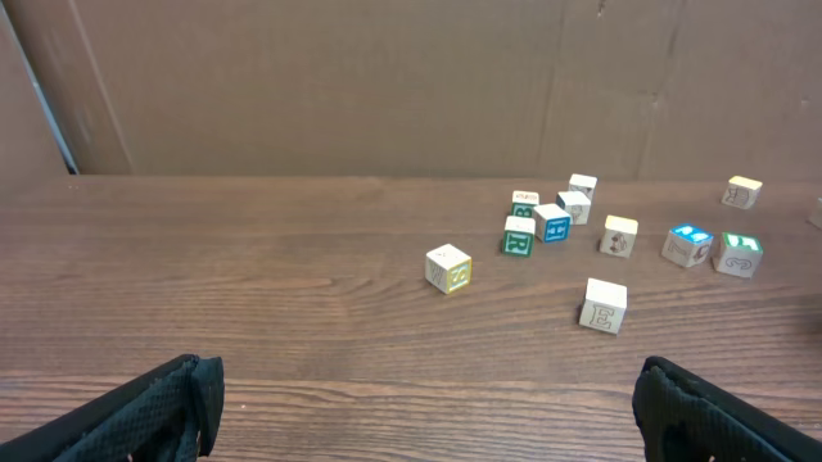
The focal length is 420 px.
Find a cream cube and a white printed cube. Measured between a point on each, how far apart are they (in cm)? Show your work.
Cream cube: at (618, 241), depth ≈ 43.2 cm
White printed cube: at (606, 294), depth ≈ 33.6 cm
Offset across the image ≈ 7.0 cm
Depth offset = 43.2 - 33.6 = 9.6 cm
Distance = √(offset across the image² + depth offset²) = √(7.0² + 9.6²) = 11.9 cm
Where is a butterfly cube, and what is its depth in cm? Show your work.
Pixel: (737, 258)
Opposite edges: (733, 275), (743, 235)
Span in the image = √((743 - 733)² + (275 - 235)²) = 41 px
True span ≈ 4.0 cm
Distance from the camera = focal length · true span / span in the image = 420 · 4.0 / 41 = 41.0 cm
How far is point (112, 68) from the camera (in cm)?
61.4
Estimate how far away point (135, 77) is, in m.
0.62
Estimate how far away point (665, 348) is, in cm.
32.7
